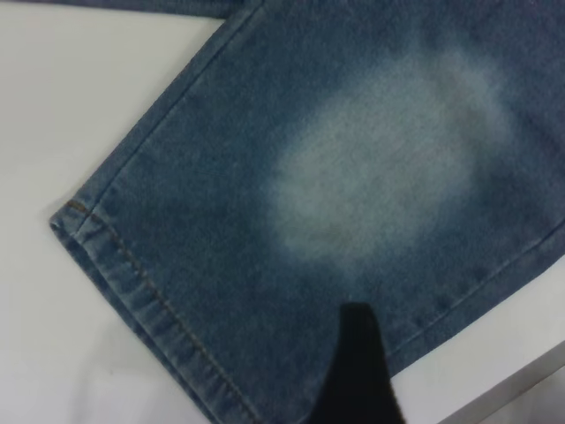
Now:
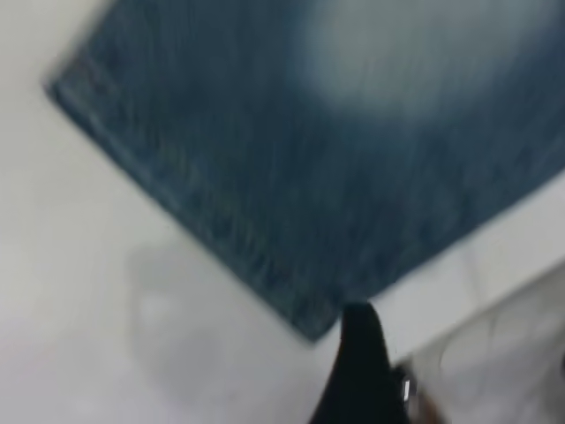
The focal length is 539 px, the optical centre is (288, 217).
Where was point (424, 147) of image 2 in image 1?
[370, 303]
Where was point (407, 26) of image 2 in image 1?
[364, 209]
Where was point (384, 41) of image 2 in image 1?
[345, 217]
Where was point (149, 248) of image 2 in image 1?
[131, 363]
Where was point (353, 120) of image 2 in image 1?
[316, 274]
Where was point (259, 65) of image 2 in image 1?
[246, 223]
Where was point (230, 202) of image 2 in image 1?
[207, 330]
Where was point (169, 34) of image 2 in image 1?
[180, 192]
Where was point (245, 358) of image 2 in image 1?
out of view
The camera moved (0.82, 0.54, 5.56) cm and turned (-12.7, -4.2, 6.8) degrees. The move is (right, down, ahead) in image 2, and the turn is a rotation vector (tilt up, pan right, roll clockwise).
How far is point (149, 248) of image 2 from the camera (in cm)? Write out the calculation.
Match in image 1: (131, 363)
Lens distortion: small
Without the rotation = (131, 363) rotated by (12.7, 4.2, -6.8) degrees = (188, 253)
Disparity in x = 188 - 149 = 39 px
Pixels from centre = 188 - 288 = -100 px
Depth = (focal length * move right - pixels from centre * move ahead) / disparity = (539 * 0.82 - (-100) * 5.56) / 39 = (441.98 - (-556)) / 39 = 997.98 / 39 = 25.6 cm
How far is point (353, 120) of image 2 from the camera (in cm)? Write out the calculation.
Match in image 1: (316, 274)
Lens distortion: small
Without the rotation = (316, 274) rotated by (12.7, 4.2, -6.8) degrees = (355, 148)
Disparity in y = 148 - 120 = 28 px
Pixels from centre = 148 - 217 = -69 px
Depth = (focal length * move down - pixels from centre * move ahead) / disparity = (539 * 0.54 - (-69) * 5.56) / 28 = (291.06 - (-383.64)) / 28 = 674.7 / 28 = 24.1 cm
